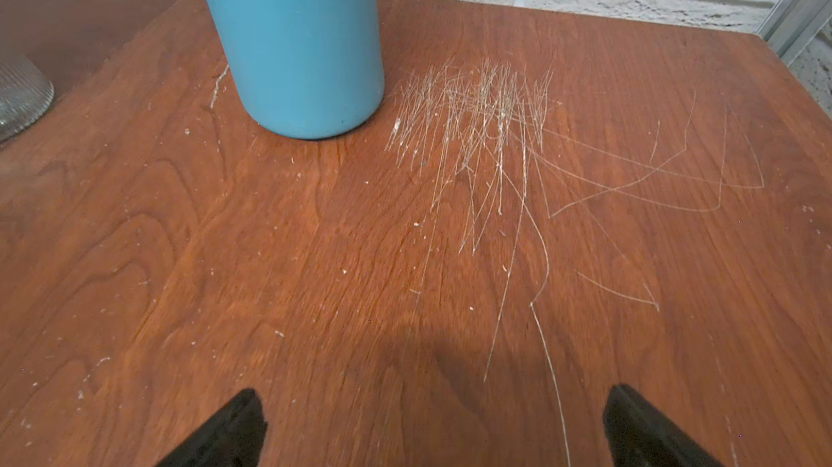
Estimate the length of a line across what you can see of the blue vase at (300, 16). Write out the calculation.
True span ≈ 8.9 cm
Edges: (215, 25), (377, 9)
Span in pixels = √((377 - 215)² + (25 - 9)²) = 163 px
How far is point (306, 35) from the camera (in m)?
0.183
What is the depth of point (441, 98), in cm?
27.4
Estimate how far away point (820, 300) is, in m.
0.189
